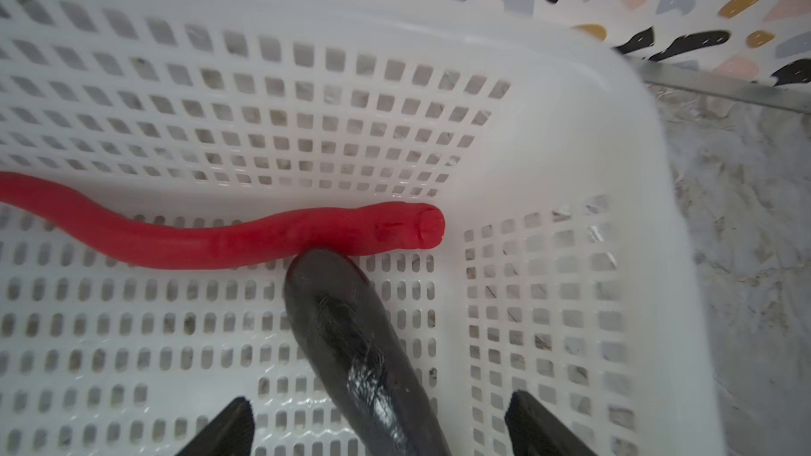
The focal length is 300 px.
- With 12 o'clock as straight ahead, which is closer to the direction of the white basket seen at (214, 93) for a viewer at the camera looking where it looks: 3 o'clock or 9 o'clock?
= 9 o'clock
- To set a sponge in the opposite half of the image from the part of the white basket seen at (214, 93), should the robot put it in the right or left half?
= right
